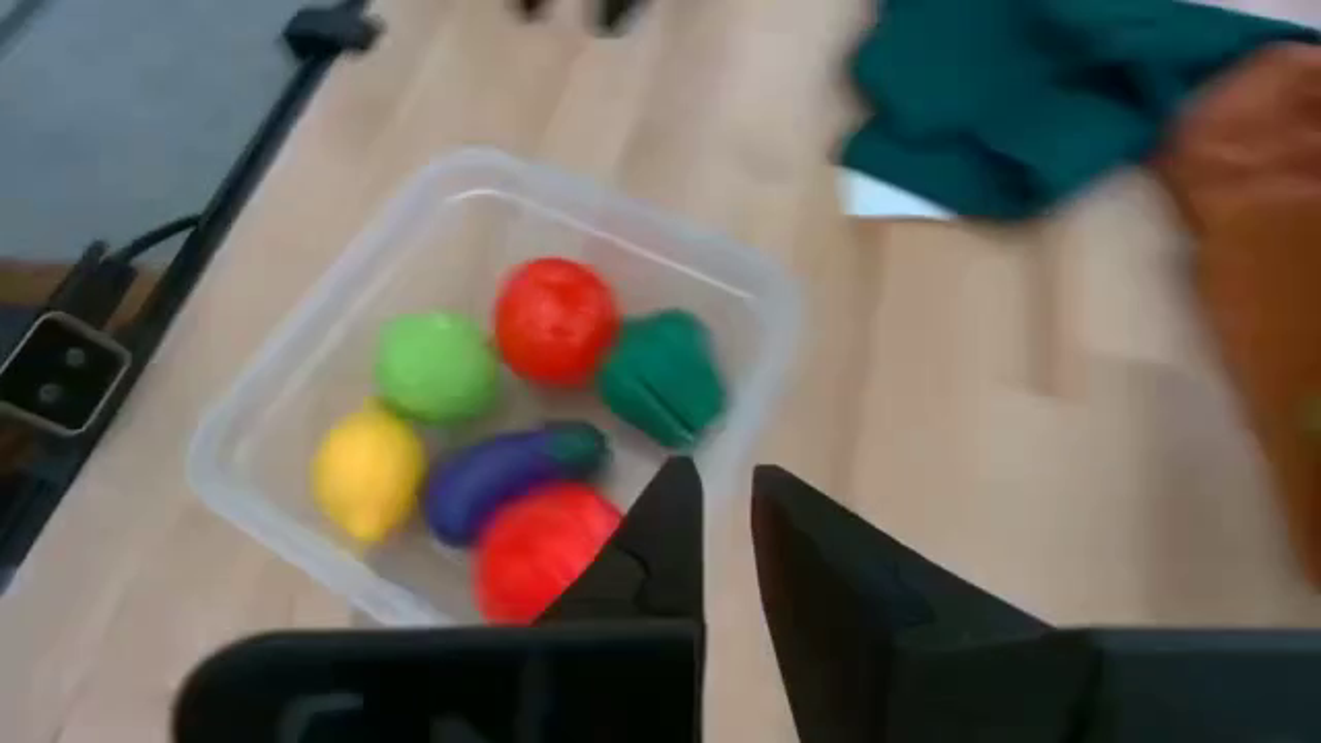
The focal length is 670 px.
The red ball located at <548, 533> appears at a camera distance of 0.215 meters.
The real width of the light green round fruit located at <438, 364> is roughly 0.045 meters.
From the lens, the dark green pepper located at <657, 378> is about 0.251 meters away.
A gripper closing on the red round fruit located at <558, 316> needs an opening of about 0.047 meters.
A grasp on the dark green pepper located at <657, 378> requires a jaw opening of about 0.048 meters.
